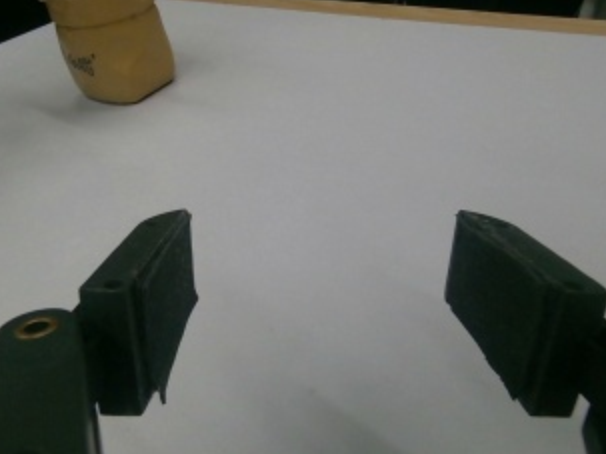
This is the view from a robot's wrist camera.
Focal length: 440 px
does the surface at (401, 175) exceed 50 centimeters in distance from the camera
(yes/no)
No.
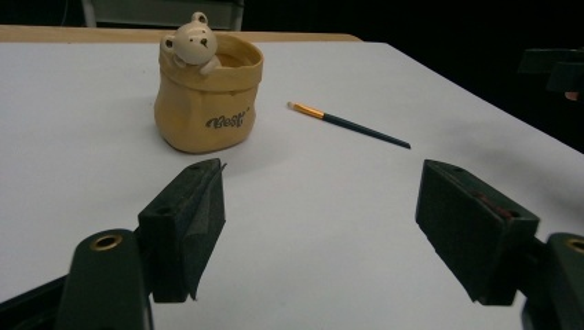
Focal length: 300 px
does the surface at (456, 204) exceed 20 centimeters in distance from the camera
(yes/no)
No.
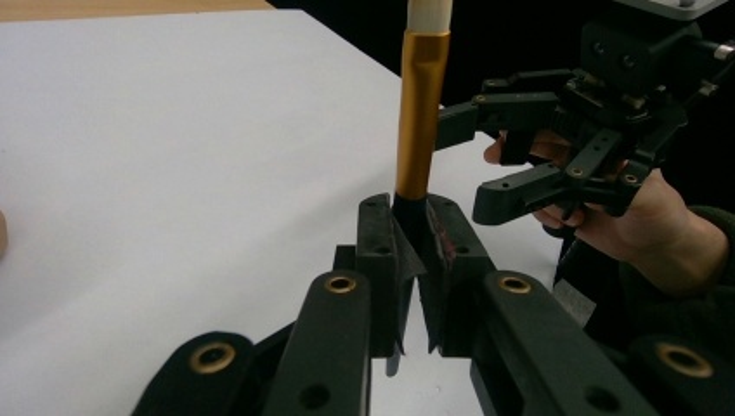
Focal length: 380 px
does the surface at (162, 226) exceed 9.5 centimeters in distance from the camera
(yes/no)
Yes.
